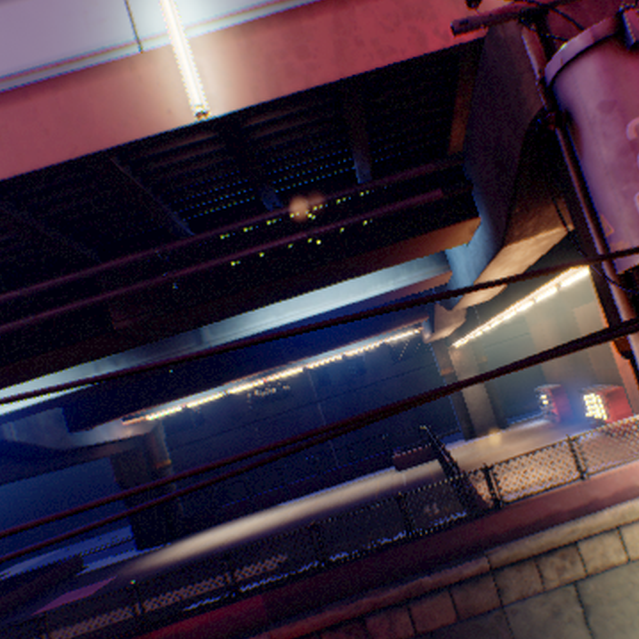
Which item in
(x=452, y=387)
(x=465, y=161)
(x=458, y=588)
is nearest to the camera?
(x=452, y=387)

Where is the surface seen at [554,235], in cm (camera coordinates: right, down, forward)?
(439, -154, 1004)

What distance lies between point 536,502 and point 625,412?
10236 millimetres

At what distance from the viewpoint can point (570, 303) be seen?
2546 centimetres

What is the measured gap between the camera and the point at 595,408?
79.7 feet

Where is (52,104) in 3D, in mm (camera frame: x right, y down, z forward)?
(-3332, -2753, 8133)

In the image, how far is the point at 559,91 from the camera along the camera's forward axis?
156 inches

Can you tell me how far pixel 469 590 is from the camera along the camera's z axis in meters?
14.5

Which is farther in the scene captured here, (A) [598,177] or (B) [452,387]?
(A) [598,177]

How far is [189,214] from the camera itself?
10989 mm

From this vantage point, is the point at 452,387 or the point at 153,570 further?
the point at 153,570

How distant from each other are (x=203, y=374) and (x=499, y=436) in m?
17.5

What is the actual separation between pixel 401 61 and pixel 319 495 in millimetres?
30505

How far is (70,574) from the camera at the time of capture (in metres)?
37.6

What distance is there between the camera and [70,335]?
37.6 ft

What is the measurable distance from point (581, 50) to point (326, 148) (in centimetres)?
663

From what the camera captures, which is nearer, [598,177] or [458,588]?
[598,177]

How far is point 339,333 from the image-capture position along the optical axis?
27.5m

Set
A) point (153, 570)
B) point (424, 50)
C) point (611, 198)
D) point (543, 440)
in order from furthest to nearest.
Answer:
point (153, 570) > point (543, 440) > point (424, 50) > point (611, 198)

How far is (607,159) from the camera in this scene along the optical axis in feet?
12.0

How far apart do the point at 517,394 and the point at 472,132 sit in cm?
4401

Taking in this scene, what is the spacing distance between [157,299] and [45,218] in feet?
7.54

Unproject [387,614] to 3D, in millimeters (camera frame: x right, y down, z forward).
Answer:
(1863, 7851, 14705)
